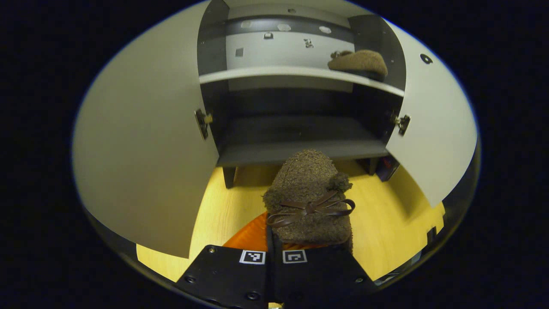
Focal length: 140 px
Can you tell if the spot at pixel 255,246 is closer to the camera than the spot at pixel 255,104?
Yes.
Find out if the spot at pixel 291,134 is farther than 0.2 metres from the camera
Yes.
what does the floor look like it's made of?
it looks like it's made of light yellowish wood.
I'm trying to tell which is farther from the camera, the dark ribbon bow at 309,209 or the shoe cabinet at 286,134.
The shoe cabinet.
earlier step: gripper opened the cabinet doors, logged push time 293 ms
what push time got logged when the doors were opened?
the logged push time was 293 ms.
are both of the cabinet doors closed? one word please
no
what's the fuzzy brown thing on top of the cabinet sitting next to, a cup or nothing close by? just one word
nothing
